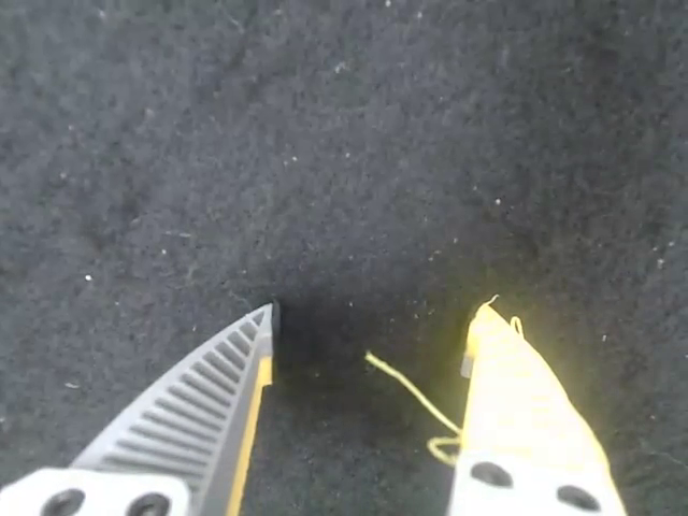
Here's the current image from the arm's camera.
Prompt: how about the spot at (x=17, y=209), is it farther than 31 centimeters from the camera
Return a boolean.
Response: false

Prompt: Quick check: how far is the spot at (x=67, y=172) from the spot at (x=611, y=455), in centimetres?
Response: Measured point to point, the spot at (x=67, y=172) and the spot at (x=611, y=455) are 18.2 centimeters apart.

Prompt: If I'm looking through this camera, how far away is the spot at (x=657, y=497), in centimetres?
Response: The spot at (x=657, y=497) appears at a camera distance of 15.5 centimeters.

Prompt: Depth to the spot at (x=67, y=172), please. Give it in centimetres.
Response: The distance between the lens and the spot at (x=67, y=172) is 13.6 centimeters.

Prompt: Compute the depth of the spot at (x=401, y=183) in camera coordinates. Give it in centimetres.
Response: Relative to the camera, the spot at (x=401, y=183) sits at a depth of 13.2 centimeters.

Prompt: distance from camera to the spot at (x=434, y=216), in centimetres?
Response: Along the camera's viewing axis, the spot at (x=434, y=216) is 13.4 centimeters out.

Prompt: Camera distance of the spot at (x=611, y=455), in centimetres?
Response: The estimated depth of the spot at (x=611, y=455) from the camera is 15.1 centimeters.

Prompt: What's the depth of the spot at (x=436, y=411) in this frame, in centimetres?
Response: Along the camera's viewing axis, the spot at (x=436, y=411) is 15.0 centimeters out.

